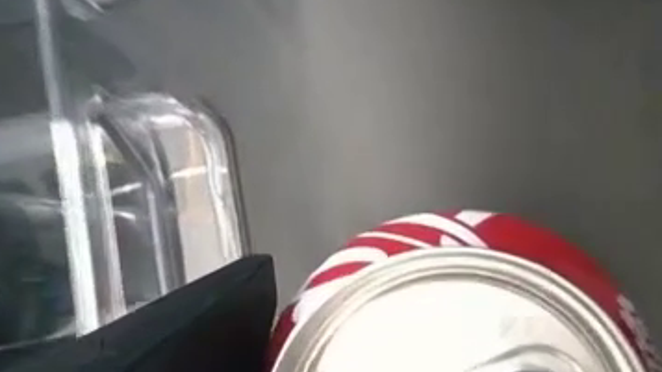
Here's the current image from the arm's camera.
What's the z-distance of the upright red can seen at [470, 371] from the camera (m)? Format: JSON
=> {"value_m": 0.08}
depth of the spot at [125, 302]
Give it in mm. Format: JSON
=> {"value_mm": 222}
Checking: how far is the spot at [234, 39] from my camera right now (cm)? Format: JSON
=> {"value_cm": 22}
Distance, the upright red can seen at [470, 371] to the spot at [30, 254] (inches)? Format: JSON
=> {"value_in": 8}
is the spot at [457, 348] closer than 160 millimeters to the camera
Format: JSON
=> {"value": true}
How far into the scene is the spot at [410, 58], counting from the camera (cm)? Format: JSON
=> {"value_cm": 21}
